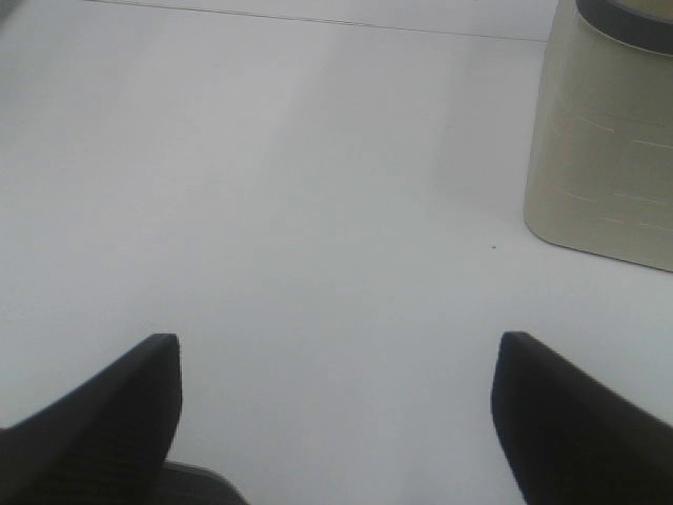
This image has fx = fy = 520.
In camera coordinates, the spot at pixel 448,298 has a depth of 42.3 centimeters.
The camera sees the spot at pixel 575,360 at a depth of 38.9 centimeters.
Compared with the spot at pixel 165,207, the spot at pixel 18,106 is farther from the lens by 9.3 centimeters.
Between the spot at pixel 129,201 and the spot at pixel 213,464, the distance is 25.7 centimeters.
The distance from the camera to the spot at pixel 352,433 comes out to 35.5 centimeters.
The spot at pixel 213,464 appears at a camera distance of 34.3 centimeters.
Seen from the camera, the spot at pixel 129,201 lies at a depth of 48.9 centimeters.
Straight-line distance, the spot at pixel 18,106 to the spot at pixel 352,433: 50.1 centimeters.
